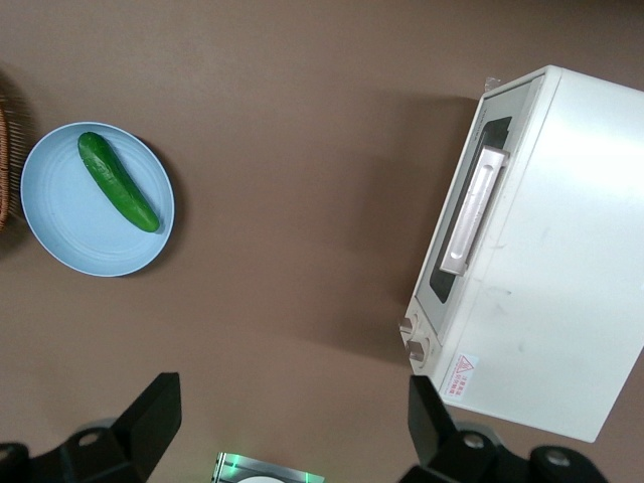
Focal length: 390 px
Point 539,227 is 21.1 cm above the table.
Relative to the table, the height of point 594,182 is 21.2 cm.
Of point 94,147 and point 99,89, point 99,89 is lower.
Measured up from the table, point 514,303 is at 21.1 cm.
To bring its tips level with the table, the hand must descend 44.4 cm.
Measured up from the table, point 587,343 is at 21.2 cm.
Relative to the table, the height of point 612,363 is 21.2 cm.
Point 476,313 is 21.0 cm above the table.
